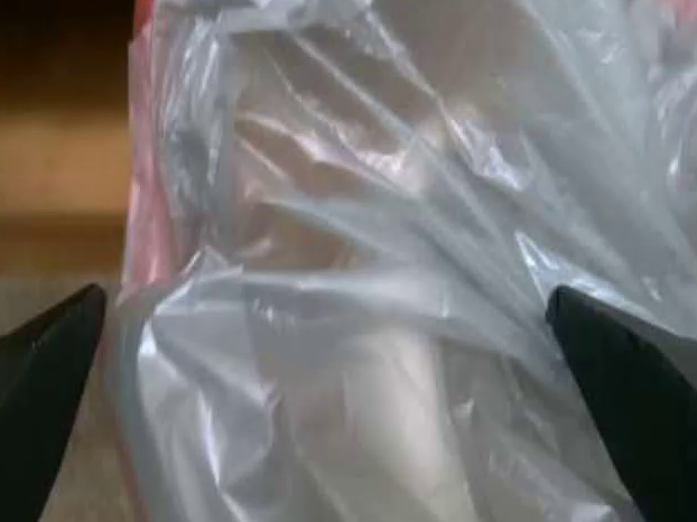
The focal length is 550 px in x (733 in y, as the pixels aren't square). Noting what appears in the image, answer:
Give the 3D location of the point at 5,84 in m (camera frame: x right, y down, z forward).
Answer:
(-0.284, -0.111, 0.422)

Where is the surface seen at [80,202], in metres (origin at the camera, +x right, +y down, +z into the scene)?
(-0.193, -0.032, 0.373)

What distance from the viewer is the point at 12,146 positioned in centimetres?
39.0

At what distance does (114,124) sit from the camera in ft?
1.36

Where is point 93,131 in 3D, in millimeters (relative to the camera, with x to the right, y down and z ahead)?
(-200, -76, 408)

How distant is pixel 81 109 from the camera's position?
41.9 centimetres

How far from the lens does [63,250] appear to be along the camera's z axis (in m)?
0.39

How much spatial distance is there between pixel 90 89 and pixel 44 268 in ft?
0.39

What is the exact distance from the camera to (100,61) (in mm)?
450

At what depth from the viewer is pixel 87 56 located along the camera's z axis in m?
0.45

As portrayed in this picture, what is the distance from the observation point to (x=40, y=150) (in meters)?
0.39

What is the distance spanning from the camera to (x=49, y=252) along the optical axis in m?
0.39

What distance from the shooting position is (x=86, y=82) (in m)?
0.43
